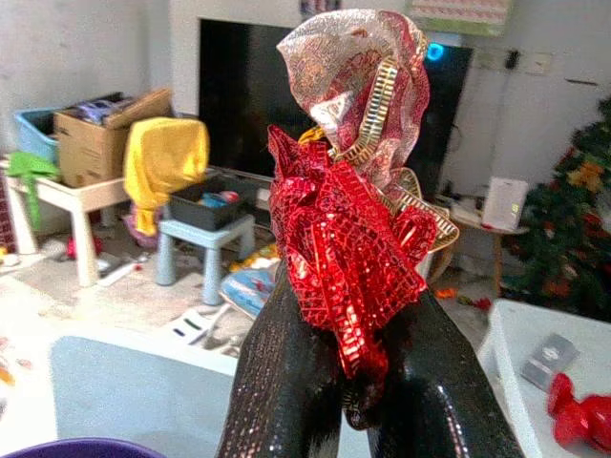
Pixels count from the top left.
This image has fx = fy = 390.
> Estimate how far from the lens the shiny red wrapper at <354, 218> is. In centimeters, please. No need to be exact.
About 6 cm.
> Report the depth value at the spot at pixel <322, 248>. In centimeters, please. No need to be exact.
About 6 cm.
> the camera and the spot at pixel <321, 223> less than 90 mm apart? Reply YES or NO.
YES.
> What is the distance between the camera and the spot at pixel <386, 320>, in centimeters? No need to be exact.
About 6 cm.
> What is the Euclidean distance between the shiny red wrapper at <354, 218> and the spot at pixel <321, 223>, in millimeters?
About 6 mm.
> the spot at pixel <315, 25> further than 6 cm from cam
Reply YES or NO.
YES.
